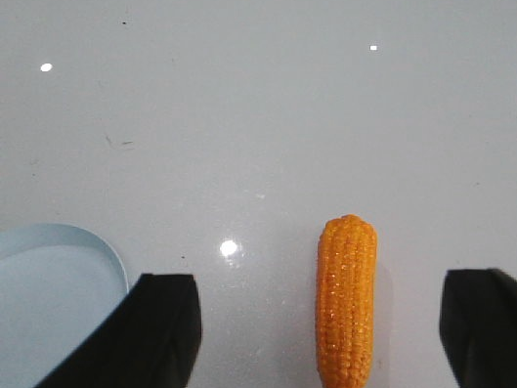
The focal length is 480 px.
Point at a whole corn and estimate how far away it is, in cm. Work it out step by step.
Location: (348, 241)
Edges: (316, 309), (373, 311)
Span in the image = √((373 - 316)² + (311 - 309)²) = 57 px
Physical span ≈ 4.0 cm
Depth = focal length × physical span / span in the image = 480 × 4.0 / 57 = 33.7 cm
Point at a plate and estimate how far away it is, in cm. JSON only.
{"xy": [64, 281], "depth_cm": 40.6}
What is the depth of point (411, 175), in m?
0.455
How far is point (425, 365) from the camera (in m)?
0.349
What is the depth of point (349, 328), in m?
0.325
